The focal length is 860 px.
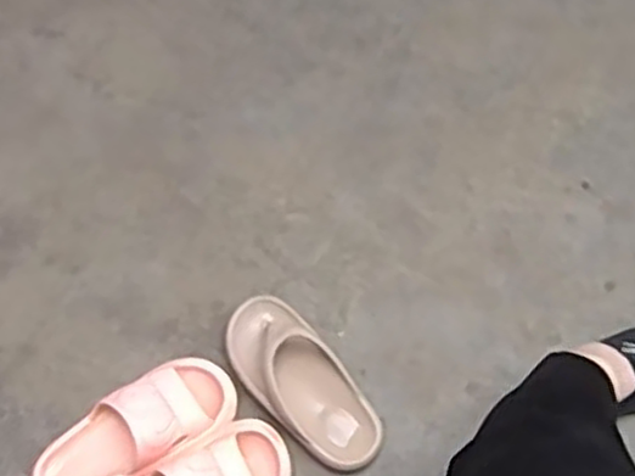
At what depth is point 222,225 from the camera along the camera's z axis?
1113 millimetres

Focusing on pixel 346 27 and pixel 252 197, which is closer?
pixel 252 197

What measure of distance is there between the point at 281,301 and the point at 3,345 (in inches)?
13.35

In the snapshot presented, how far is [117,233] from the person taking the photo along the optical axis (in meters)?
1.103

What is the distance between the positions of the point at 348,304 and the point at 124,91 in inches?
17.90

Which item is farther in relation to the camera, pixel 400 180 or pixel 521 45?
pixel 521 45

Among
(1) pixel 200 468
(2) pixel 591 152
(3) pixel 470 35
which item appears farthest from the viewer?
(3) pixel 470 35

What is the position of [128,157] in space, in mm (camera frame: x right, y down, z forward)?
(-253, -107, 1169)

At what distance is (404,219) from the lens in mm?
1105

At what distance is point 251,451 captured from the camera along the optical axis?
913 millimetres

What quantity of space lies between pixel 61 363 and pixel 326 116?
49.2cm

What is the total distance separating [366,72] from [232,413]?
55.8 cm

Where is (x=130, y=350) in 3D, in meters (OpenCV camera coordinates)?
(-0.224, 0.134, 1.033)

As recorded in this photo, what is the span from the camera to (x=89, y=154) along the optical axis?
1.170m

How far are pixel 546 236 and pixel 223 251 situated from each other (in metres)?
0.414

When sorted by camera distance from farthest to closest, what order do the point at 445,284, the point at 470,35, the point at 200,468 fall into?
the point at 470,35 > the point at 445,284 > the point at 200,468

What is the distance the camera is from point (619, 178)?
111.8 cm

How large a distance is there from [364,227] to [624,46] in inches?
19.96

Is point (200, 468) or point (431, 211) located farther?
point (431, 211)

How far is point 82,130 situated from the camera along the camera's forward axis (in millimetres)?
1192

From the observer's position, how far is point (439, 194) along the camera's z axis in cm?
111.3

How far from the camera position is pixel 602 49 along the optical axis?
1268 millimetres

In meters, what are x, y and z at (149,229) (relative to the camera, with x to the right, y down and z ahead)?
(-0.215, -0.011, 1.108)
